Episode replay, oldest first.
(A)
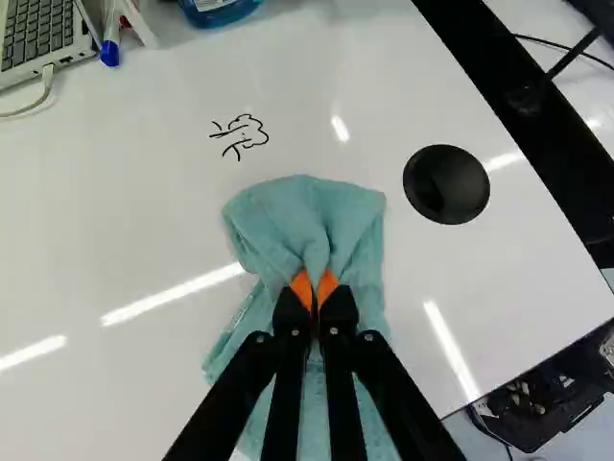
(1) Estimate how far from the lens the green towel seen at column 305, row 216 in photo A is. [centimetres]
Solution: The camera sees the green towel seen at column 305, row 216 in photo A at a depth of 19.8 cm.
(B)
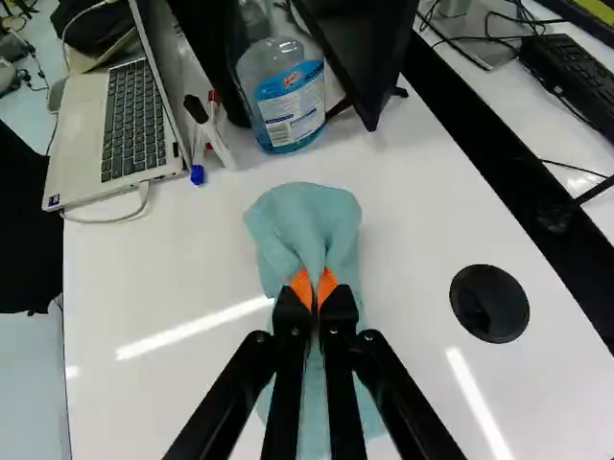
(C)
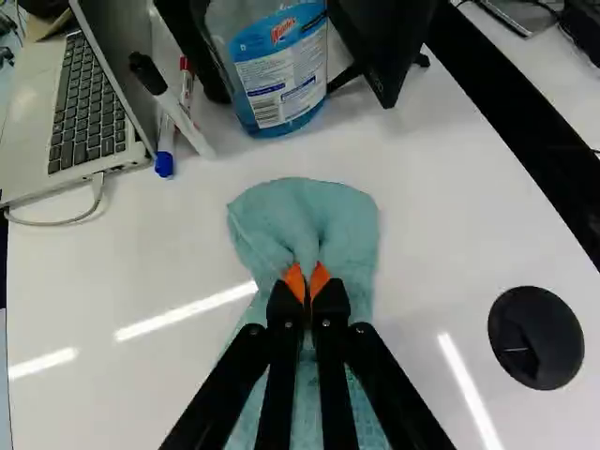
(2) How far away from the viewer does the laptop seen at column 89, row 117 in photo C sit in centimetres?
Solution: Measured from the camera, the laptop seen at column 89, row 117 in photo C is 28.6 cm away.
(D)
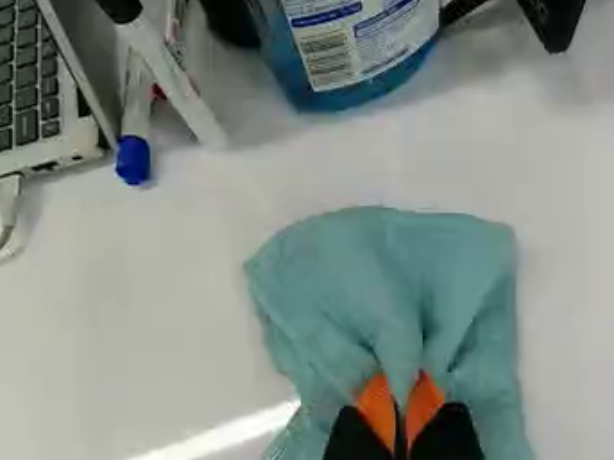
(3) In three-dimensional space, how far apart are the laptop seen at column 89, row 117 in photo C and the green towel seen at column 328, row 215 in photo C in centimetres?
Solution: As the crow flies, the laptop seen at column 89, row 117 in photo C to the green towel seen at column 328, row 215 in photo C is 34.2 cm.
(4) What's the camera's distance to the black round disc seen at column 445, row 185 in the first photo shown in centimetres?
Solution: The black round disc seen at column 445, row 185 in the first photo shown is at a depth of 23.8 cm.
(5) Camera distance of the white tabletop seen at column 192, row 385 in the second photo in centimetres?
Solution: The image puts the white tabletop seen at column 192, row 385 in the second photo at a depth of 25.3 cm.
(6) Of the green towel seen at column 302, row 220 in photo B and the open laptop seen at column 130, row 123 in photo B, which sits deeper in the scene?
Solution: Given the green towel seen at column 302, row 220 in photo B and the open laptop seen at column 130, row 123 in photo B, the farther one from the lens is the open laptop.
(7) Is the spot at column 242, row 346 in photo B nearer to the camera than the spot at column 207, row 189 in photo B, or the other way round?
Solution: Checking the spot at column 207, row 189 in photo B against the spot at column 242, row 346 in photo B, the one with less depth is the spot at column 242, row 346 in photo B.
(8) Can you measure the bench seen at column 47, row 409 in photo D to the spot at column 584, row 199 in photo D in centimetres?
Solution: The distance separating the bench seen at column 47, row 409 in photo D and the spot at column 584, row 199 in photo D is roughly 33.0 cm.
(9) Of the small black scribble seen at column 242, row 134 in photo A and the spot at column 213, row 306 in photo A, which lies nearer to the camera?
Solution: Looking at the small black scribble seen at column 242, row 134 in photo A and the spot at column 213, row 306 in photo A, the camera sits closer to the spot at column 213, row 306 in photo A.
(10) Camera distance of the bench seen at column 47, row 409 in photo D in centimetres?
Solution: Looking through the camera, the bench seen at column 47, row 409 in photo D is about 25.7 cm away.
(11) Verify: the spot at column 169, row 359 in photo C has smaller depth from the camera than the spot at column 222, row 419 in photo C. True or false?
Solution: false
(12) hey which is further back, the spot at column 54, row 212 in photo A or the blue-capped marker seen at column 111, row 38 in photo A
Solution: Looking at the spot at column 54, row 212 in photo A and the blue-capped marker seen at column 111, row 38 in photo A, the one further back is the blue-capped marker seen at column 111, row 38 in photo A.
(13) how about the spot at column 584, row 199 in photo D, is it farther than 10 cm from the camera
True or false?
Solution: true
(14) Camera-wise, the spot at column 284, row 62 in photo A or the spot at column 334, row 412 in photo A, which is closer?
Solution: Of the spot at column 284, row 62 in photo A and the spot at column 334, row 412 in photo A, the lower depth value goes to the spot at column 334, row 412 in photo A.
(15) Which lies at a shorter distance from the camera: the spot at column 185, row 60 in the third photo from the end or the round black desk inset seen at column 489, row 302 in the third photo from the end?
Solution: Comparing the spot at column 185, row 60 in the third photo from the end with the round black desk inset seen at column 489, row 302 in the third photo from the end, the nearer to the camera is the round black desk inset seen at column 489, row 302 in the third photo from the end.
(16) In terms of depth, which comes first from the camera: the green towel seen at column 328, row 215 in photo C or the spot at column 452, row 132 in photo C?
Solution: Comparing how far the green towel seen at column 328, row 215 in photo C and the spot at column 452, row 132 in photo C are from the camera, the nearer is the green towel seen at column 328, row 215 in photo C.
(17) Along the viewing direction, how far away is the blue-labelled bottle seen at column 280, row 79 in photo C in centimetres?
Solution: The blue-labelled bottle seen at column 280, row 79 in photo C lies at roughly 21.0 cm from the camera.
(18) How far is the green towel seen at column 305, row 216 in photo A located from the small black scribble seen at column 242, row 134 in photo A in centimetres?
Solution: Measured in 3D, the distance from the green towel seen at column 305, row 216 in photo A to the small black scribble seen at column 242, row 134 in photo A is 13.4 cm.
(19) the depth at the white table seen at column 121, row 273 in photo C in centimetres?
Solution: The white table seen at column 121, row 273 in photo C lies at roughly 23.7 cm from the camera.
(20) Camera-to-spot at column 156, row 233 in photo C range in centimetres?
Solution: The spot at column 156, row 233 in photo C is at a depth of 24.8 cm.
